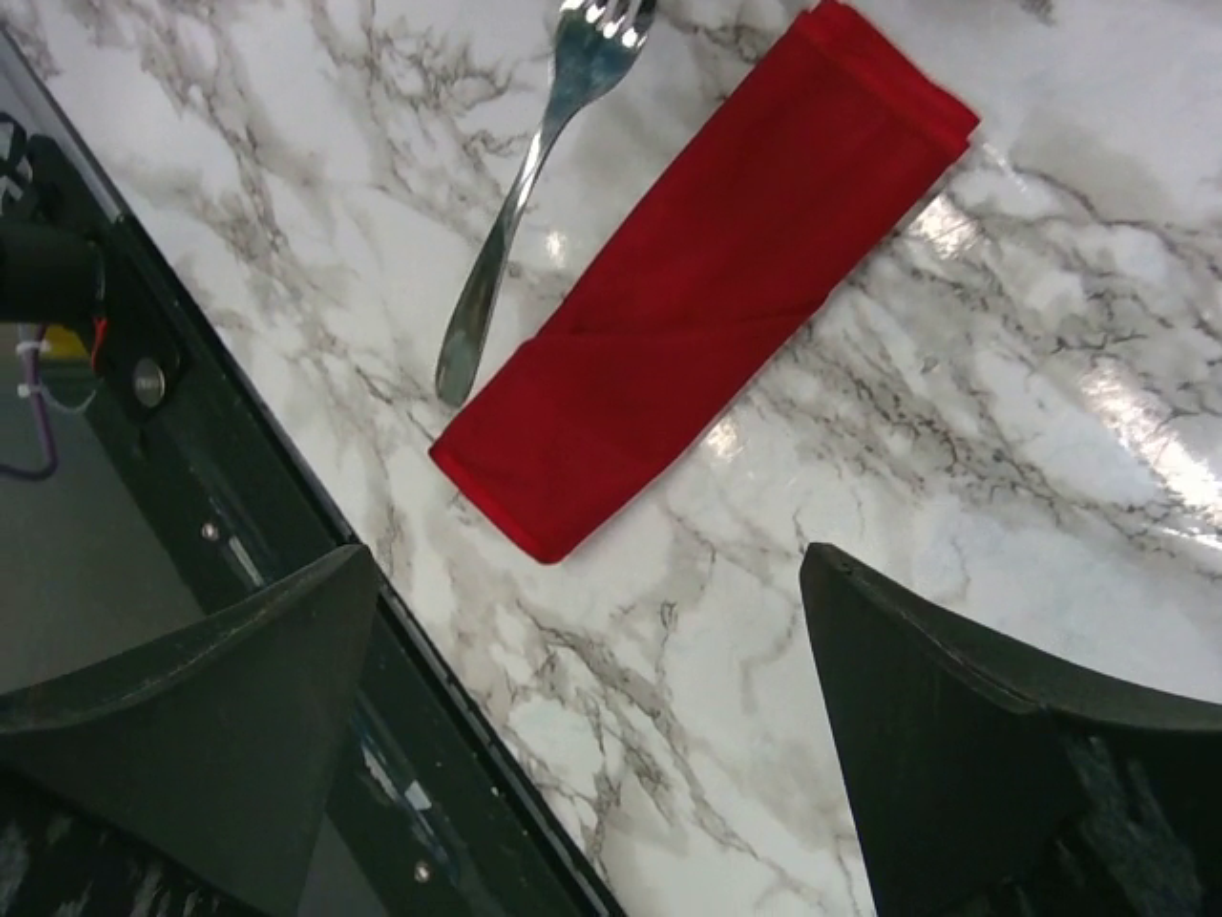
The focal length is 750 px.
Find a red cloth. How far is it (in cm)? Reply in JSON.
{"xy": [833, 138], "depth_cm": 26.5}
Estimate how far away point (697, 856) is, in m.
0.35
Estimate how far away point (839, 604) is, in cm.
12.5
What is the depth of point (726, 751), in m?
0.33
